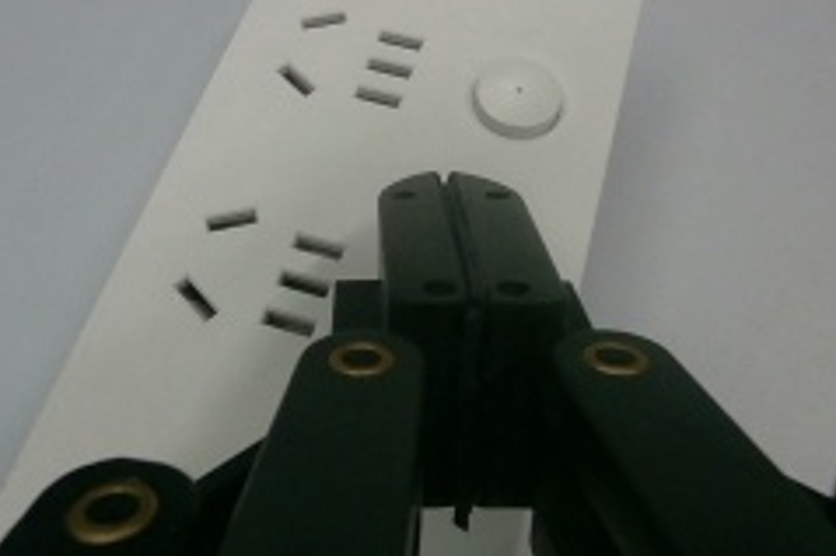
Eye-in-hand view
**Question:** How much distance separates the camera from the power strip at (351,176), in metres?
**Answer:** about 0.124 m

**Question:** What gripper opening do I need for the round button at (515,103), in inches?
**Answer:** about 0.6 in

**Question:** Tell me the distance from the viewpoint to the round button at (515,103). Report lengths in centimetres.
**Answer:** about 12.7 cm

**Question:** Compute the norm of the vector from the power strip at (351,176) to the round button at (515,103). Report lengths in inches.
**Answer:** about 1.2 in

